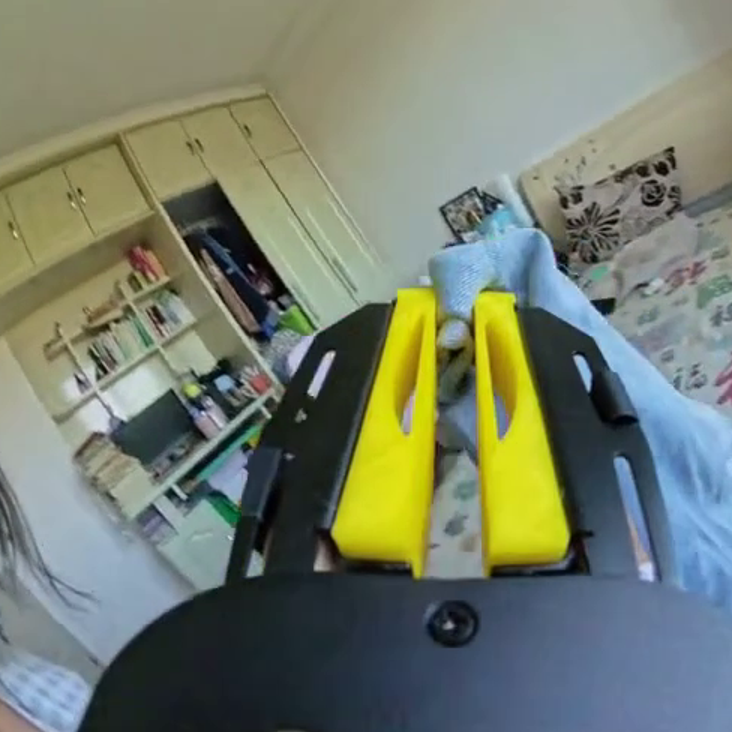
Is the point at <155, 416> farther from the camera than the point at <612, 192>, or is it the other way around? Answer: the point at <155, 416>
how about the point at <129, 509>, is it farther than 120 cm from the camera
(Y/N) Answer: Y
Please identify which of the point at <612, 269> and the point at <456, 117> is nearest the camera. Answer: the point at <612, 269>
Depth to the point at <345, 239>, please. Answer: about 320 cm
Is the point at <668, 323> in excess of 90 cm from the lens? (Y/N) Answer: Y
